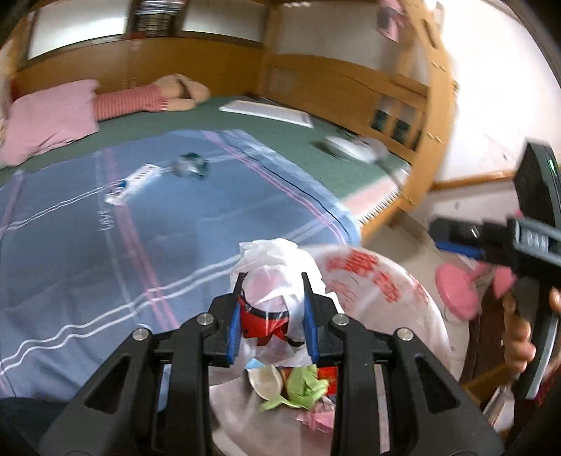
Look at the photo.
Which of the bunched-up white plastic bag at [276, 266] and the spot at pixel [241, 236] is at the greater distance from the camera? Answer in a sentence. Comparing how far the bunched-up white plastic bag at [276, 266] and the spot at pixel [241, 236] are from the camera, the farther is the spot at pixel [241, 236].
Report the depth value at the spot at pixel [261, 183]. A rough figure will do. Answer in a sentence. The distance between the camera and the spot at pixel [261, 183] comes out to 19 inches.
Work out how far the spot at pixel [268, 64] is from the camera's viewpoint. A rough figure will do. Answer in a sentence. The spot at pixel [268, 64] appears at a camera distance of 57 inches.
